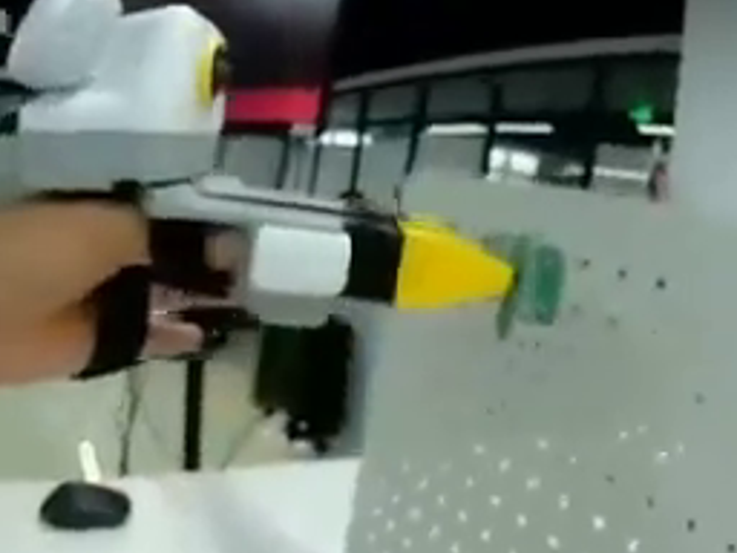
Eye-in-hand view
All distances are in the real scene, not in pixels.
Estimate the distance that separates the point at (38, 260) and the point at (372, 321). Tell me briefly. Roughly 252.7 cm.
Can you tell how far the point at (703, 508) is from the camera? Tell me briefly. Its depth is about 23.7 cm.
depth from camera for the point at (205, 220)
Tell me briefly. Roughly 18.9 cm from the viewpoint.
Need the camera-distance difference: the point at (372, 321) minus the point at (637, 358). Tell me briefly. The gap is 241.8 cm.
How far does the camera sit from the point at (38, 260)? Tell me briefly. I'd say 18.4 cm.
